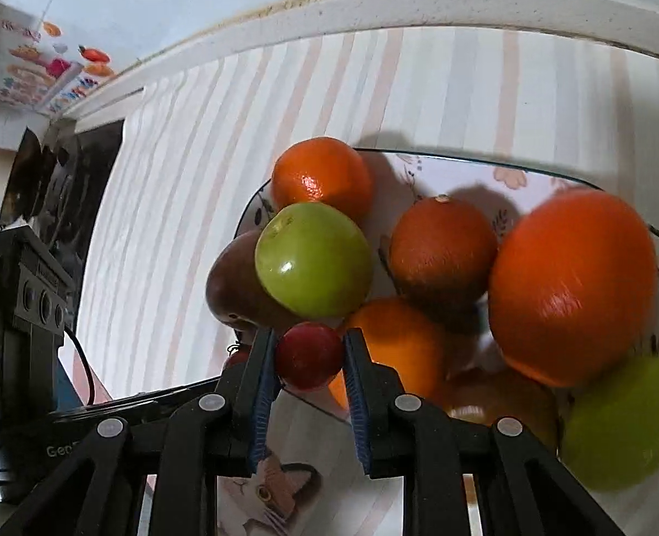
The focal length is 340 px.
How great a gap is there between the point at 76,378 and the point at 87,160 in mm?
405

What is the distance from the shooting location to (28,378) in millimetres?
113

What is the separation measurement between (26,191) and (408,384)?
1.000 m

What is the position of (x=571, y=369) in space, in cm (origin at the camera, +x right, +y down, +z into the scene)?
(9.0, 3.8, 9.8)

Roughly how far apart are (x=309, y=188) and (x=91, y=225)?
0.484 m

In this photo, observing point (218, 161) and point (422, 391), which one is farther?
point (218, 161)

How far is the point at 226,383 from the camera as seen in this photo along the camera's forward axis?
0.289 feet

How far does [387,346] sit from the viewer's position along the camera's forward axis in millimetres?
146

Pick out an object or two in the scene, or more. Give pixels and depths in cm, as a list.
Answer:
- counter (457, 88): 19.8 cm
- dark stove (63, 185): 55.1 cm

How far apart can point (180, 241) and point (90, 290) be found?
0.863 ft

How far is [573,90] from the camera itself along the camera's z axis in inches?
6.12

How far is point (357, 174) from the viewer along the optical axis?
0.579 ft

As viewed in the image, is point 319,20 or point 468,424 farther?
point 319,20

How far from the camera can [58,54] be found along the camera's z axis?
0.351 m

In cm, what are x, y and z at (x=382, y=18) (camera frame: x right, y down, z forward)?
(4.7, -20.1, 22.1)

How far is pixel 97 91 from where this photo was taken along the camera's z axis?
0.507 meters

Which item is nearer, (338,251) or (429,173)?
(338,251)

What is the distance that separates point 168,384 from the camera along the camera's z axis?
0.309 metres
